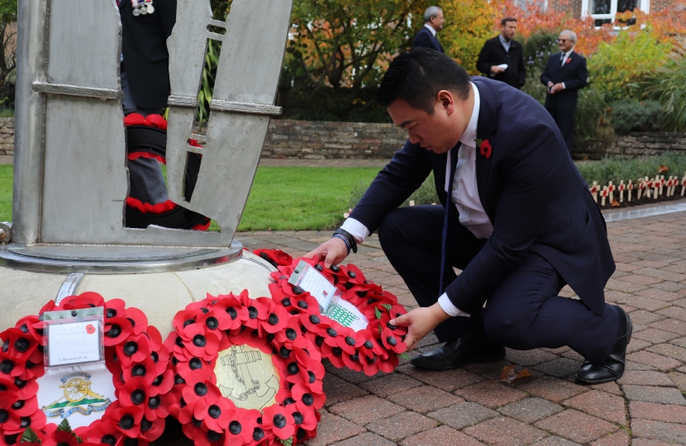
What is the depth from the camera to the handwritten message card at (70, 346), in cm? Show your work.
Opposite edges: (47, 342), (99, 342)
Real size across the line of sight ≈ 14.3 cm
Size in the image = 99 − 47 = 52 px
Focal length ≈ 730 px
Depth = focal length × real size / size in the image = 730 × 14.3 / 52 = 200.8 cm
